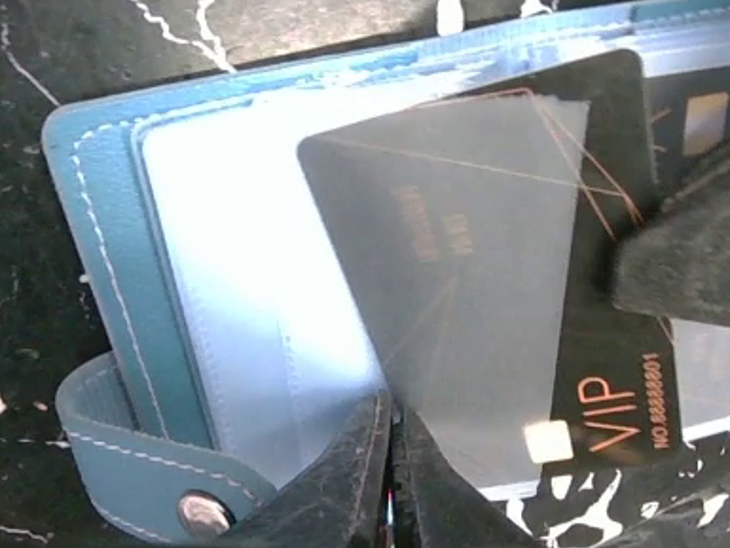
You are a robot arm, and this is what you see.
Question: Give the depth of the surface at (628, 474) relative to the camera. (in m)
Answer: 0.200 meters.

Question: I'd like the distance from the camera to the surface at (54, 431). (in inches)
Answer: 5.1 inches.

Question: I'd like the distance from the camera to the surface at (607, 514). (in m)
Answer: 0.204 meters.

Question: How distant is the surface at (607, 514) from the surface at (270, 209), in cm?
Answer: 14.2 centimeters.

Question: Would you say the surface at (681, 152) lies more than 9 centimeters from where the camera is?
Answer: Yes.

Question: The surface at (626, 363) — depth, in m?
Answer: 0.133 meters.

